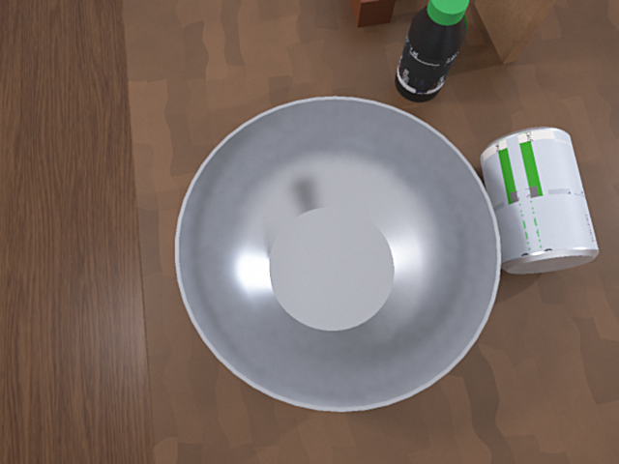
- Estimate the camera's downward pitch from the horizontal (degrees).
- 73 degrees
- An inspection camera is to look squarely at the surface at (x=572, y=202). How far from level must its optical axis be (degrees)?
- 74 degrees
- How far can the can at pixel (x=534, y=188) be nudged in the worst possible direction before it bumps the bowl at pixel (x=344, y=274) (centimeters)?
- 3.3 cm
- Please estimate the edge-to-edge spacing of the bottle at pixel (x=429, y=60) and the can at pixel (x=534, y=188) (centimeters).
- 7.9 cm
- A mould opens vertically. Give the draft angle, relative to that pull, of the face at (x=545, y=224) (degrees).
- 68 degrees
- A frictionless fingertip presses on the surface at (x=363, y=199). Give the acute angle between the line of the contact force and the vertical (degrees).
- 33 degrees
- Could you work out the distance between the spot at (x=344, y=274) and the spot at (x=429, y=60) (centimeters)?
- 20.1 cm
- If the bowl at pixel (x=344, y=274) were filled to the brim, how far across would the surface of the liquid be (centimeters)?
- 22.6 cm
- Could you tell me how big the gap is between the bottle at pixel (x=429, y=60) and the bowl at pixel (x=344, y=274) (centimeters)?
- 7.4 cm
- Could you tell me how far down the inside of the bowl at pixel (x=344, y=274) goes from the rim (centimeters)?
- 9.1 cm
